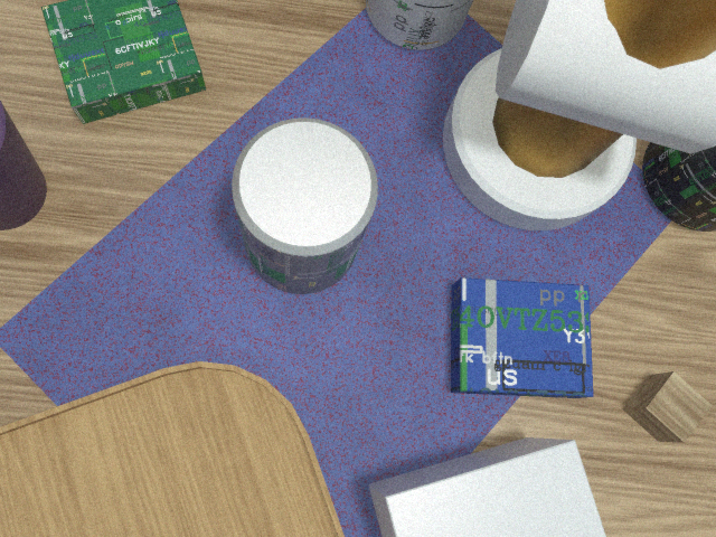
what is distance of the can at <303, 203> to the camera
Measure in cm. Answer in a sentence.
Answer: The camera is 33.6 centimeters from the can at <303, 203>.
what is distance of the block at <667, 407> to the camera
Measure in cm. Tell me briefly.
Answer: Roughly 41.4 centimeters.
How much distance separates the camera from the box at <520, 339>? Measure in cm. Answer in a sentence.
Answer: It's about 41.8 centimeters away.
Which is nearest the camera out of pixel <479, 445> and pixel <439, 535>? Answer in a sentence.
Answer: It's pixel <439, 535>.
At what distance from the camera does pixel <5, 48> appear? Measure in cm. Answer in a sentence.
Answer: It's about 45.6 centimeters away.
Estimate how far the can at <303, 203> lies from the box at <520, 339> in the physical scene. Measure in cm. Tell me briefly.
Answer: ~17.0 centimeters
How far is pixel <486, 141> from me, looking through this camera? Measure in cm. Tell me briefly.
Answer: 43.7 centimeters.
